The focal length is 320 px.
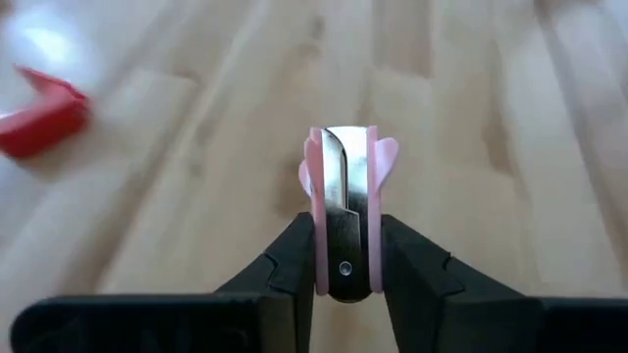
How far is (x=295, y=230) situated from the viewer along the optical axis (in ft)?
0.294

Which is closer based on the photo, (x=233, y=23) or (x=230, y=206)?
(x=230, y=206)

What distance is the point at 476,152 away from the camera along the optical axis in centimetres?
17.9

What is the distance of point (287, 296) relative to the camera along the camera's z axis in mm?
57

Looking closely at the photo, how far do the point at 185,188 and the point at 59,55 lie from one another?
121mm

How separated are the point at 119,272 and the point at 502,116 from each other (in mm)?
221

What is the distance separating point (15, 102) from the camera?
6.37 inches

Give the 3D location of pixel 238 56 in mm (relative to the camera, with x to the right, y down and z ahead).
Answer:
(-48, -77, 199)

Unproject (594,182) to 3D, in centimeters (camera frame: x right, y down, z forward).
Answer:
(15.6, 0.2, 17.6)

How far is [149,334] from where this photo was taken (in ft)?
0.116

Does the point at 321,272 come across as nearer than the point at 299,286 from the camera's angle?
No

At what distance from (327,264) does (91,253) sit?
0.101 m

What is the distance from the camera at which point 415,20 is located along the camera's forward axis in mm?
241

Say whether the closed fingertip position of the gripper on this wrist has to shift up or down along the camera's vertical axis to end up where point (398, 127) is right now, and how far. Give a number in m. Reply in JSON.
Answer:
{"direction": "up", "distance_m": 0.048}

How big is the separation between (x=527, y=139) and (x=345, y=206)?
0.152 metres

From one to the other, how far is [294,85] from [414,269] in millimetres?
147

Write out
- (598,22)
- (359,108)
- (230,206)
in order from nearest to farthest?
(230,206) → (359,108) → (598,22)

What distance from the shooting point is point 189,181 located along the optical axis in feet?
0.492

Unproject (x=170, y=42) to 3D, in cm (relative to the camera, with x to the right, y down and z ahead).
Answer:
(-9.2, -8.6, 19.8)

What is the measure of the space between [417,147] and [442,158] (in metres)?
0.014

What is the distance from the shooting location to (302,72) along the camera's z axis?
19.8 centimetres

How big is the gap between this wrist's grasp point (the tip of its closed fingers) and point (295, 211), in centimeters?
4.3

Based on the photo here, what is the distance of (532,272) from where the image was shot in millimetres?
145

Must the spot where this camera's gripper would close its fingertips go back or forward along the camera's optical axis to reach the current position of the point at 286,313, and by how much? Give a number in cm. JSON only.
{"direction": "back", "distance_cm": 5.6}

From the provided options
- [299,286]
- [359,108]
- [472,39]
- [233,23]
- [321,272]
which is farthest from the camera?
[472,39]

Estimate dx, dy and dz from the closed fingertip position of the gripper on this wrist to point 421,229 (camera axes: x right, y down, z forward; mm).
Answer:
(40, 5, 40)

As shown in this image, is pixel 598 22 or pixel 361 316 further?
pixel 598 22
